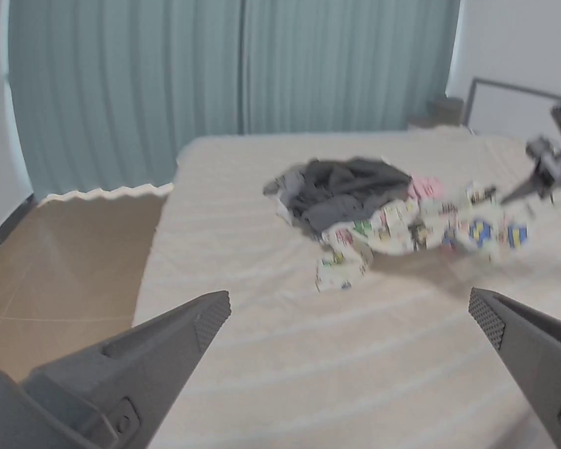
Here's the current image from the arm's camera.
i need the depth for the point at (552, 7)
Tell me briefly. From the lens, the point at (552, 7) is about 0.59 m away.
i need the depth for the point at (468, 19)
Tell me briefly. From the lens, the point at (468, 19) is about 1.24 m away.
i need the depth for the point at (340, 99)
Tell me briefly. From the lens, the point at (340, 99) is about 1.60 m away.
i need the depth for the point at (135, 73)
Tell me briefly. From the lens, the point at (135, 73) is about 1.31 m away.
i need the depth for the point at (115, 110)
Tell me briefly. From the lens, the point at (115, 110) is about 1.41 m away.
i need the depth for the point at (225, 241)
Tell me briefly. From the lens, the point at (225, 241) is about 0.65 m away.
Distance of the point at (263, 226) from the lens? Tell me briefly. The point at (263, 226) sits 0.69 m from the camera.
